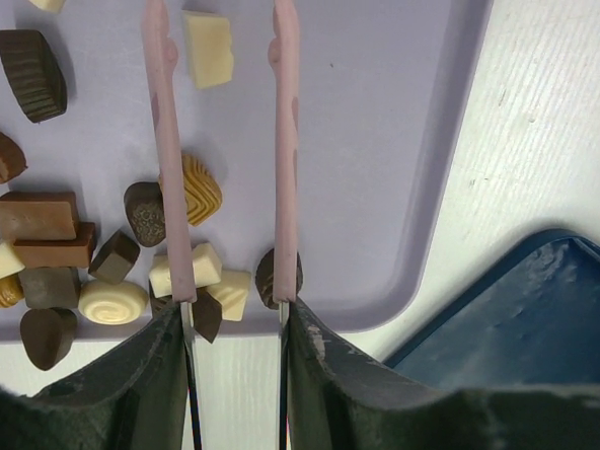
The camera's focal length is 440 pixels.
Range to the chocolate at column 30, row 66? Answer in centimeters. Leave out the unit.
16.9
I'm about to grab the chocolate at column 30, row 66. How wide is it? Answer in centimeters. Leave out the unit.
2.1
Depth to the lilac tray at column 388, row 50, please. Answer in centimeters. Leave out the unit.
19.2
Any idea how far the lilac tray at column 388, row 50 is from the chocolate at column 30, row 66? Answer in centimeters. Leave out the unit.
14.9
